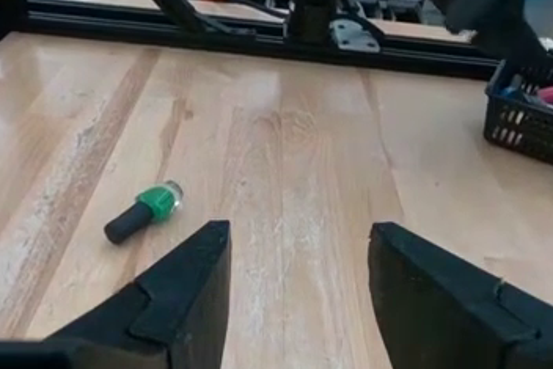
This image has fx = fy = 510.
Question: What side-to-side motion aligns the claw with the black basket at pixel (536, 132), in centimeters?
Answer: right: 24.4cm

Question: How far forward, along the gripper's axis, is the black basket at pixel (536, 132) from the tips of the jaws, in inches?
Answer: 13.1in

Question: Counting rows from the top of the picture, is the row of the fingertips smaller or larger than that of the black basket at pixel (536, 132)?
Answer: larger

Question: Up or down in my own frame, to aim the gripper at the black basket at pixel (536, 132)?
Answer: down

